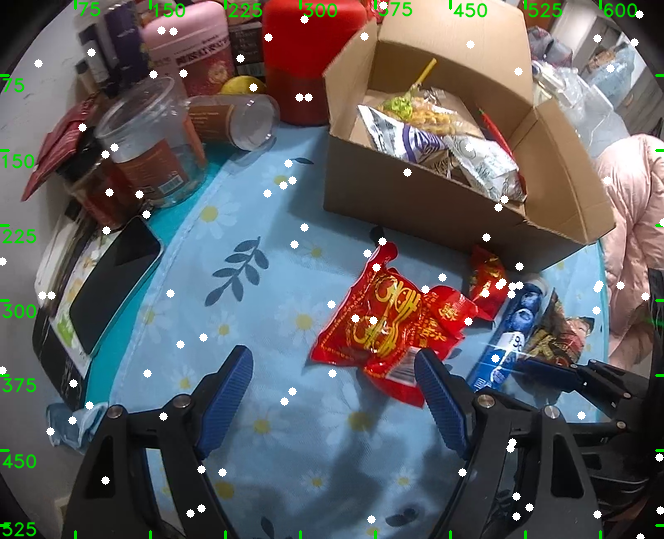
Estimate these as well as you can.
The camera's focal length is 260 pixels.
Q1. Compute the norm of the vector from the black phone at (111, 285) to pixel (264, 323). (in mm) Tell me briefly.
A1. Straight-line distance, the black phone at (111, 285) to pixel (264, 323): 162 millimeters.

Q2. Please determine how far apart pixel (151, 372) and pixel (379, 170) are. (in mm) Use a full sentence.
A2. The real-world distance between pixel (151, 372) and pixel (379, 170) is approximately 227 millimeters.

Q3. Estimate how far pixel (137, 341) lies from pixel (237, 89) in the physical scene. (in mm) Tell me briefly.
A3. distance from pixel (237, 89) to pixel (137, 341) is roughly 283 millimeters

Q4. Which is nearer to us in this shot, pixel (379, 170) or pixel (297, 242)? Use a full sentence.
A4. Comparing pixel (379, 170) and pixel (297, 242), the smaller distance from the camera belongs to pixel (379, 170).

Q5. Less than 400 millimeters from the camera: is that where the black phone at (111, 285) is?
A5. yes

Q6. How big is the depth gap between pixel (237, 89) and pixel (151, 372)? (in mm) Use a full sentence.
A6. Taking pixel (151, 372) as the reference, pixel (237, 89) is farther away by 60 millimeters.

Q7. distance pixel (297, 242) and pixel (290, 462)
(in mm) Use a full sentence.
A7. A string stretched from pixel (297, 242) to pixel (290, 462) would measure 173 millimeters.

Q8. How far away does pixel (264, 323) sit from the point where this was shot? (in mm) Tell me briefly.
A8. The distance between the lens and pixel (264, 323) is 182 millimeters.

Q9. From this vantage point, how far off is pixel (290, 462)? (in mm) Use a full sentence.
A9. The estimated depth of pixel (290, 462) from the camera is 149 millimeters.

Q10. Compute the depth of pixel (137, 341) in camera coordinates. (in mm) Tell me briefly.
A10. The scene depth at pixel (137, 341) is 164 millimeters.

